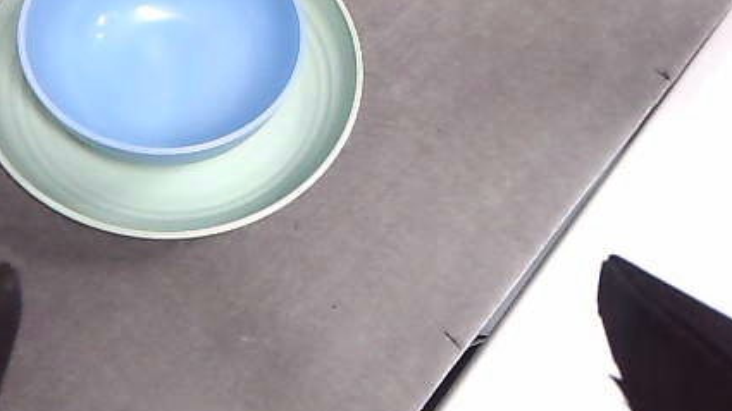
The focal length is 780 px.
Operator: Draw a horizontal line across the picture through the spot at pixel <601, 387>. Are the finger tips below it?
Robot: No.
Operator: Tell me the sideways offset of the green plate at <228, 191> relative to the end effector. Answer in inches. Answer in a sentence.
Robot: I need to move sideways to line up with the green plate at <228, 191>, and the move is 1.7 in to the left.
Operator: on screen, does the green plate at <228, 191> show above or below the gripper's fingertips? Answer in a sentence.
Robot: In the photo, the green plate at <228, 191> is above the gripper's fingertips.
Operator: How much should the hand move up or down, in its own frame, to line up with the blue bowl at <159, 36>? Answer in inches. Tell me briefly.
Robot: Move the gripper 2.1 in down.
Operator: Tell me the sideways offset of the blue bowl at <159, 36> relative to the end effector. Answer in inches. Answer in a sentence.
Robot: I need to move sideways to line up with the blue bowl at <159, 36>, and the move is 3.4 in to the left.
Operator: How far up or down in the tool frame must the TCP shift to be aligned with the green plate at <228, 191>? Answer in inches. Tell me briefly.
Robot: It's 4.6 in down in the gripper's frame.
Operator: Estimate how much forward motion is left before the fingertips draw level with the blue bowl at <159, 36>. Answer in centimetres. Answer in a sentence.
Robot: Counting only the direction the gripper points, the blue bowl at <159, 36> is ahead of the jaw tips by 31.9 cm.
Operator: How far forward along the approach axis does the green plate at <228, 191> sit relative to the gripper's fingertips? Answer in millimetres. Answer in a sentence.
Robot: Projected onto the approach axis, the distance from the fingertips to the green plate at <228, 191> comes to 251 mm.
